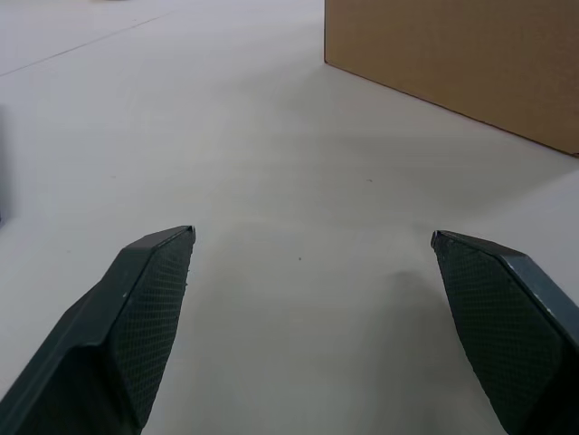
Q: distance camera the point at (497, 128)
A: ~16.8 centimetres
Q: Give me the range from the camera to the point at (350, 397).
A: ~8.3 centimetres
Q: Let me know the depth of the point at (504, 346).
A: ~6.8 centimetres
